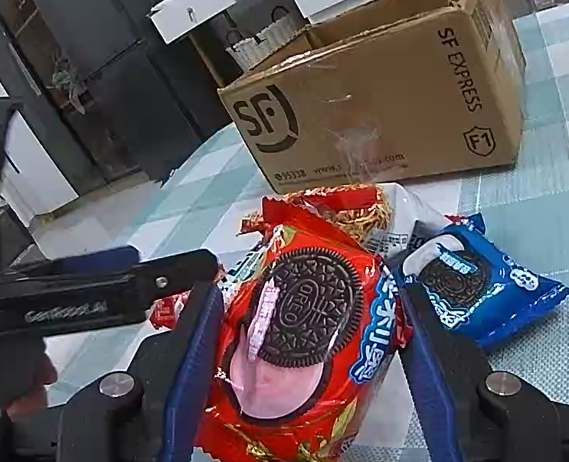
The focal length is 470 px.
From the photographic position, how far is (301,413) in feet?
0.361

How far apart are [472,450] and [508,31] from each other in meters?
0.356

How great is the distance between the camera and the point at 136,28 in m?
2.066

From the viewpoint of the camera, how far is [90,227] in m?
2.725

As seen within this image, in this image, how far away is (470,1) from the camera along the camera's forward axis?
0.247 m

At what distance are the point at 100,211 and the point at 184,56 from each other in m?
1.224

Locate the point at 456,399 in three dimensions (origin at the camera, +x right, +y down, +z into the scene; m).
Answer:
(0.030, 0.031, 0.077)

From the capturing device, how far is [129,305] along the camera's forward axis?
17.8 centimetres

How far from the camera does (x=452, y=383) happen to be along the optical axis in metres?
0.080

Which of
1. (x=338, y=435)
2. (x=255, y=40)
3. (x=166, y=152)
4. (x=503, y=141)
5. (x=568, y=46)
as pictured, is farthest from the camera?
(x=166, y=152)

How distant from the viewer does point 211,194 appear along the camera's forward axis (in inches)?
21.44

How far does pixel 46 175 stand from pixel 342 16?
10.988ft

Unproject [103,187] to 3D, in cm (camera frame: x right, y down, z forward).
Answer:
(-125.4, -28.3, 309.4)

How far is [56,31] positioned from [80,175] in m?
1.103

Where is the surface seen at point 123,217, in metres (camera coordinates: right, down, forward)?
(-0.894, -0.061, 2.522)

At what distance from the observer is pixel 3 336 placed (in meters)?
0.168

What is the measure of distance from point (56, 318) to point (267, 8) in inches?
78.78

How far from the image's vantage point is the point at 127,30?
2084 millimetres

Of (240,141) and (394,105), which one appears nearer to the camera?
(394,105)

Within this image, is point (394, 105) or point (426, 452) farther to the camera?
point (394, 105)

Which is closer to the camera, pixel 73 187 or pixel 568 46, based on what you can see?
pixel 568 46

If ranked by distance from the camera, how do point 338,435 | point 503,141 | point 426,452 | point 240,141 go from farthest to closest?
point 240,141, point 503,141, point 426,452, point 338,435

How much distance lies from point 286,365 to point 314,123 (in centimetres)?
25.5
